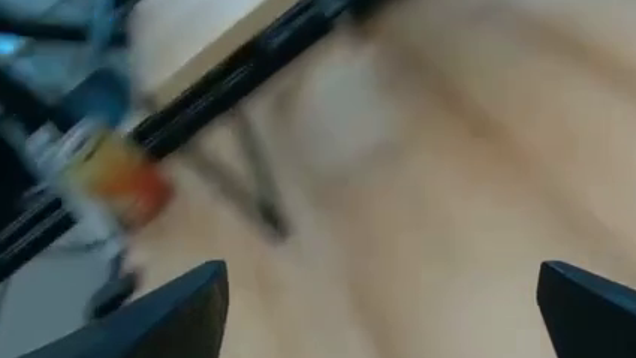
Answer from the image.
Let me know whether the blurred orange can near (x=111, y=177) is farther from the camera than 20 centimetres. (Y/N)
Y
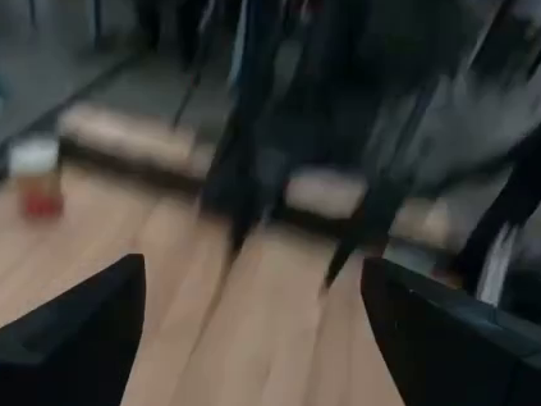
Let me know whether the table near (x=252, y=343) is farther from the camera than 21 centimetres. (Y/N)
Y
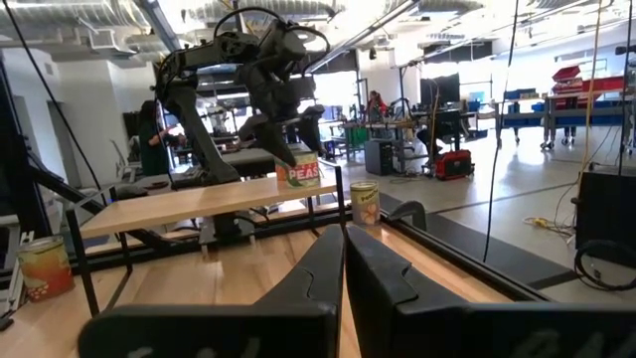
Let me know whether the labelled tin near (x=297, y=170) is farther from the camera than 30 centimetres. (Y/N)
Y
